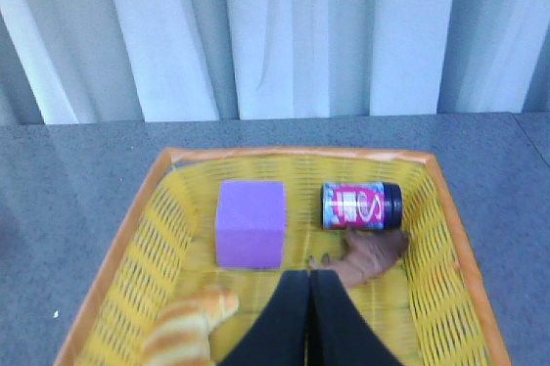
(1) How much distance separates the camera from the croissant at <176, 358>? I need it in mm. Roughly is fine.
Solution: 343 mm
(2) Can the hand, opened 30 mm, get around the purple block?
Solution: No
(3) The croissant at <176, 358> to the purple block at <252, 206>, how far? I need it in mm. Roughly is fine.
Solution: 144 mm
